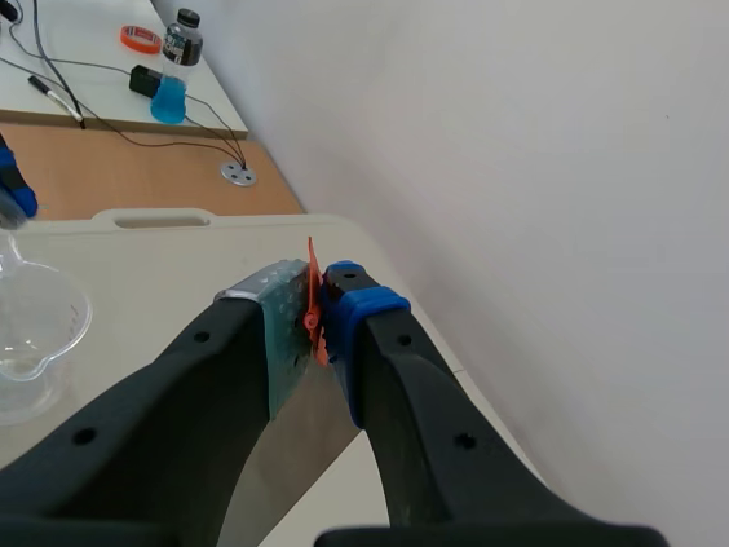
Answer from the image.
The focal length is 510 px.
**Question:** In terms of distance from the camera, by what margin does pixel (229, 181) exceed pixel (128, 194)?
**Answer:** 142 mm

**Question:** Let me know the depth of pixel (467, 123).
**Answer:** 719 mm

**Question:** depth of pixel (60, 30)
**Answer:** 1084 mm

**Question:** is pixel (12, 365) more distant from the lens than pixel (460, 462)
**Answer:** yep

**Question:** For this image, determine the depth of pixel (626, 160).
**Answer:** 563 mm

